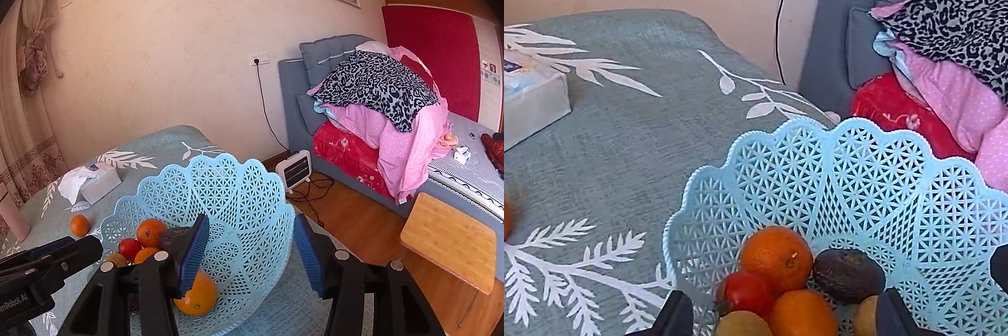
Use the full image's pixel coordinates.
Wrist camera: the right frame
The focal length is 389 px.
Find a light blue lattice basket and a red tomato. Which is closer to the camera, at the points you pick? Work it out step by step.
Light blue lattice basket: pixel (914, 197), depth: about 26.2 cm
Red tomato: pixel (746, 293), depth: about 17.9 cm
Compare the depths: 17.9 < 26.2
Answer: red tomato
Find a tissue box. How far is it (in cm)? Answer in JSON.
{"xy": [506, 109], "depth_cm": 23.5}
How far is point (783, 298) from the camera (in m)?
0.19
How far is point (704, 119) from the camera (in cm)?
33.4
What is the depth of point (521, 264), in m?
0.19
